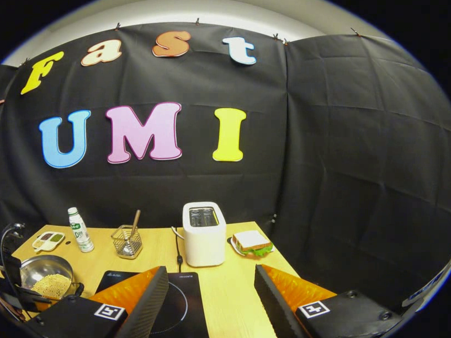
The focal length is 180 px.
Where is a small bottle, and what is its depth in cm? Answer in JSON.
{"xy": [85, 242], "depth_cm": 54.5}
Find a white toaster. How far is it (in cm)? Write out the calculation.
Position in the image: (202, 218)
Edges: (184, 235), (225, 232)
Span in the image = sqrt((225 - 184)**2 + (235 - 232)**2) = 41 px
True span ~ 12.1 cm
Distance = focal length * true span / span in the image = 180 * 12.1 / 41 = 53.1 cm
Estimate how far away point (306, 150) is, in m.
0.85
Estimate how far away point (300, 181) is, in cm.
91.4
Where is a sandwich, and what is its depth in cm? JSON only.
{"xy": [251, 242], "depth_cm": 57.7}
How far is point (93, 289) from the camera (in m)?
0.37
